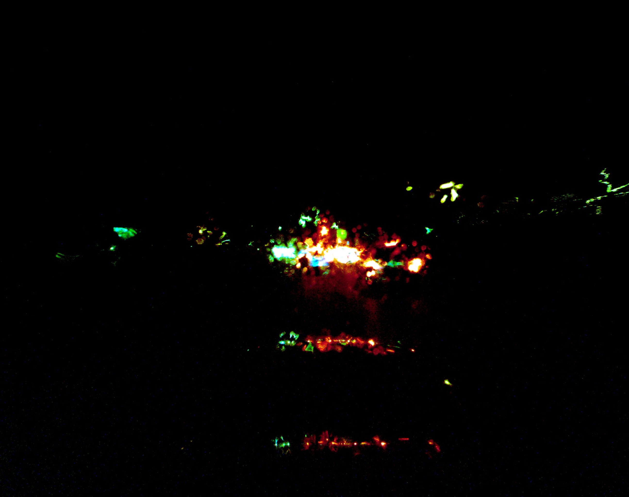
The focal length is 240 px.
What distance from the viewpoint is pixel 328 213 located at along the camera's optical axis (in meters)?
61.6

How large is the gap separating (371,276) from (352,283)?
6.76 ft

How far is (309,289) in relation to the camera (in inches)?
338

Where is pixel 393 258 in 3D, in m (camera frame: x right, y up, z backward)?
(2.59, -0.38, -8.15)

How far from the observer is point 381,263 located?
26.8 feet

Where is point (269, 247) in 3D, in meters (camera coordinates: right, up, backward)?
(-11.29, -0.09, -53.66)

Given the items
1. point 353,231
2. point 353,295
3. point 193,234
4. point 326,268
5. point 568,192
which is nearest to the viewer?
point 353,295

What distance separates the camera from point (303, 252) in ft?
90.6

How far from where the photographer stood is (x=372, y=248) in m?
8.24

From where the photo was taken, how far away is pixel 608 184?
56.6ft

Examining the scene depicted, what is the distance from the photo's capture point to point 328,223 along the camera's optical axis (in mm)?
61905

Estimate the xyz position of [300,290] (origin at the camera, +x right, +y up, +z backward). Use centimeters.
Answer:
(-67, -155, -861)

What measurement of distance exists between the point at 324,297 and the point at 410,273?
3.11 metres

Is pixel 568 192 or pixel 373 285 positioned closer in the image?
pixel 373 285

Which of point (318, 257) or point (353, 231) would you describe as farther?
point (353, 231)

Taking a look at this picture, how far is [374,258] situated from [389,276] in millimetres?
783

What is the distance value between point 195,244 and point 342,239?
34388 millimetres

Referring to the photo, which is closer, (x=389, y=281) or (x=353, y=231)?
(x=389, y=281)

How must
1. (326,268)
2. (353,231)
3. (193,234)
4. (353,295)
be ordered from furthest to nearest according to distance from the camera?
(353,231)
(193,234)
(326,268)
(353,295)

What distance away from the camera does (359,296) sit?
737 centimetres

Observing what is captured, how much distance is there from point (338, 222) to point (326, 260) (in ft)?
157

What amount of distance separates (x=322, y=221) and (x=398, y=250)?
54258 mm

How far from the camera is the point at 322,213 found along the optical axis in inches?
2420
